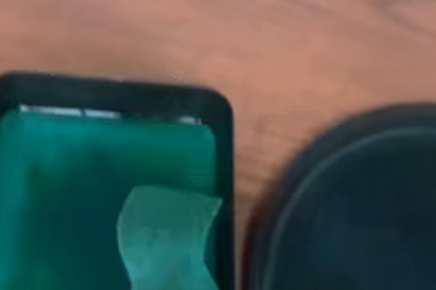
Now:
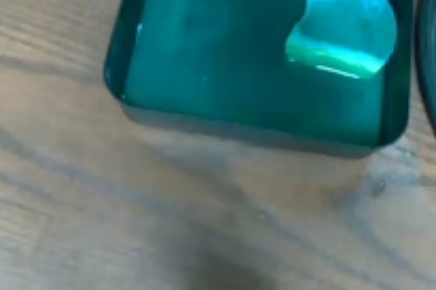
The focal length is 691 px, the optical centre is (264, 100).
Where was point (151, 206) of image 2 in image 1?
out of view
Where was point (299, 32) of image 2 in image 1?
out of view
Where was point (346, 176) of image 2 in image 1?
out of view
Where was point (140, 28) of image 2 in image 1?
out of view
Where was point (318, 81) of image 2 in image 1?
out of view
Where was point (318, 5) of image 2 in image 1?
out of view
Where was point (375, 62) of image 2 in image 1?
out of view
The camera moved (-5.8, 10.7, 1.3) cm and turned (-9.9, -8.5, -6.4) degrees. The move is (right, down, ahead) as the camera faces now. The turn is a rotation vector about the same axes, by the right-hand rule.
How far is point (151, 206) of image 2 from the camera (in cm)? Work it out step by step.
In image 1: out of view, so can't triangulate
Depth by eye ≈ 42.1 cm
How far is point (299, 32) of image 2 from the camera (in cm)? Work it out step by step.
In image 1: out of view, so can't triangulate
Depth by eye ≈ 44.9 cm
